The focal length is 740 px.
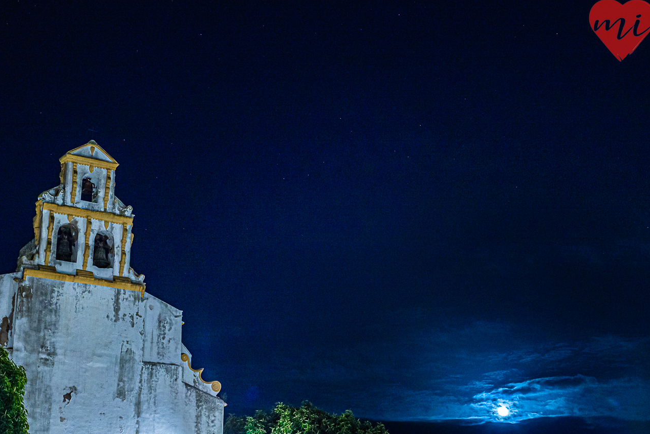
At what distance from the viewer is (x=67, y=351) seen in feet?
86.4

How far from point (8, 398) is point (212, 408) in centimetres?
913

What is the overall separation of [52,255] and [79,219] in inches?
67.3

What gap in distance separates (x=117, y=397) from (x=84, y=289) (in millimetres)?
4130

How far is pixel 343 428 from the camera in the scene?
3282 cm

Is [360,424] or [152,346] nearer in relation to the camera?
[152,346]

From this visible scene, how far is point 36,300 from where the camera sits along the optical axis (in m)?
26.2

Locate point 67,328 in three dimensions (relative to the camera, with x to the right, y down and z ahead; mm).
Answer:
(-9192, 3979, 26495)

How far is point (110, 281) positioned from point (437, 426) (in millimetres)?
39147

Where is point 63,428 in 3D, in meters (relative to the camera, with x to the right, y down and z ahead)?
(-9.04, 7.32, 25.61)

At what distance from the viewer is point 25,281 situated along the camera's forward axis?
86.0ft

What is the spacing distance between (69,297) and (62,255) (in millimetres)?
1736

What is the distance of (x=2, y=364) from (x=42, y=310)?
4823 mm

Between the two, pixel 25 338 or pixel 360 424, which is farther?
pixel 360 424

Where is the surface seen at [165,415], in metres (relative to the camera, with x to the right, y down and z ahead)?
(-5.96, 7.41, 27.64)

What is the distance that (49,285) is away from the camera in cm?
2661

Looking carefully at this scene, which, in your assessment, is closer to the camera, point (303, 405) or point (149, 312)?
point (149, 312)

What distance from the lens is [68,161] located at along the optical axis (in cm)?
2792

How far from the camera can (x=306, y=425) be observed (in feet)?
107

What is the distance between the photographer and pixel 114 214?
28.2 m

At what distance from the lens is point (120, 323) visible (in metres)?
27.6
